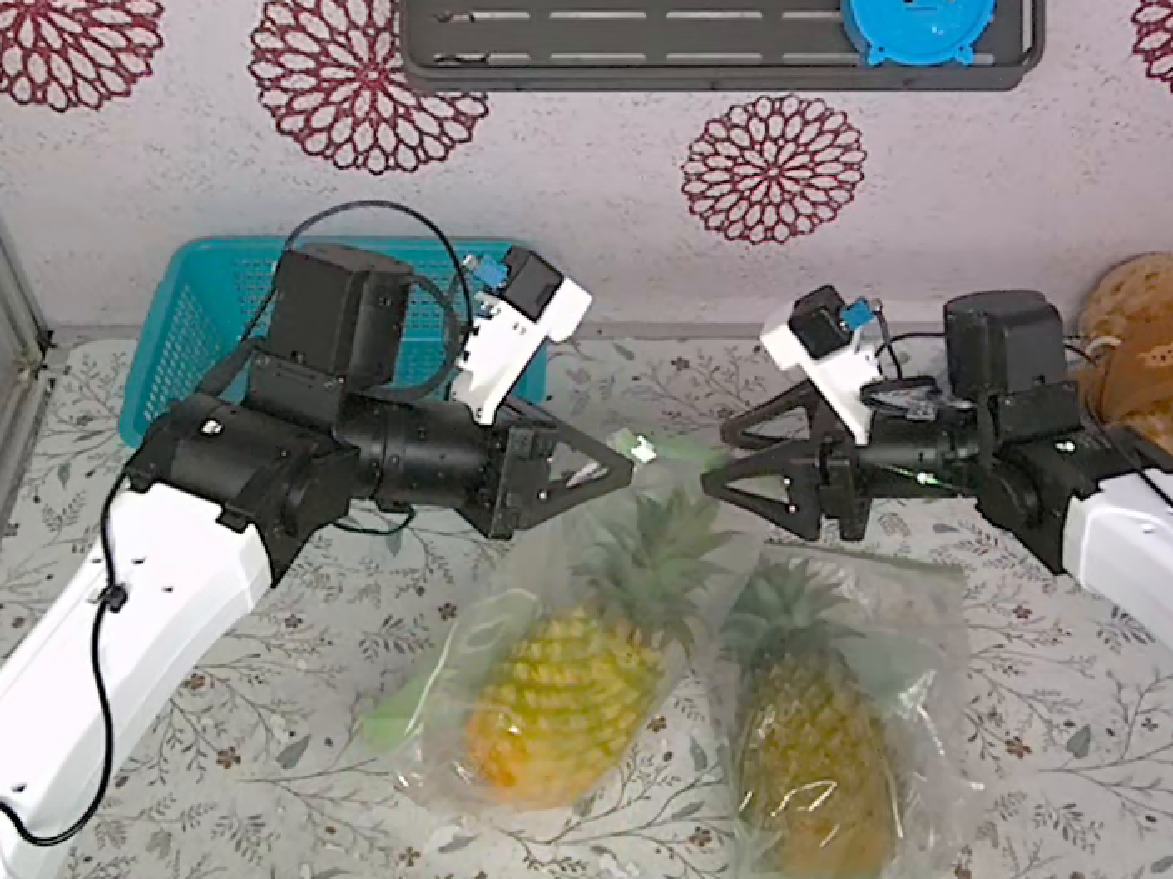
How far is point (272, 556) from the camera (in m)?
0.546
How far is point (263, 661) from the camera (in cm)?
100.8
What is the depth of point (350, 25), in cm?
102.5
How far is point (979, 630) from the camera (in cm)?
102.3
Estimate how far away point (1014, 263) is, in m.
1.236
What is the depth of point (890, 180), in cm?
115.7
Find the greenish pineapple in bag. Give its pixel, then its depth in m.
(817, 723), 0.856 m
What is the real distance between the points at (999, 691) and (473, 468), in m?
0.554
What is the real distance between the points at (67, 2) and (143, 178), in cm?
17.4
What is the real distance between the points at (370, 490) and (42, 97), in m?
0.655
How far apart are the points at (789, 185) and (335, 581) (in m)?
0.557
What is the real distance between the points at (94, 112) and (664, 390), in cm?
57.3
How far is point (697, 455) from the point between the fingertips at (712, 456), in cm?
2.5
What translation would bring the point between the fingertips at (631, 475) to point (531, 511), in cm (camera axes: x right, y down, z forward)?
-5.6, 1.9, -4.4
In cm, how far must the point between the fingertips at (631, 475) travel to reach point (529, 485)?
9.4
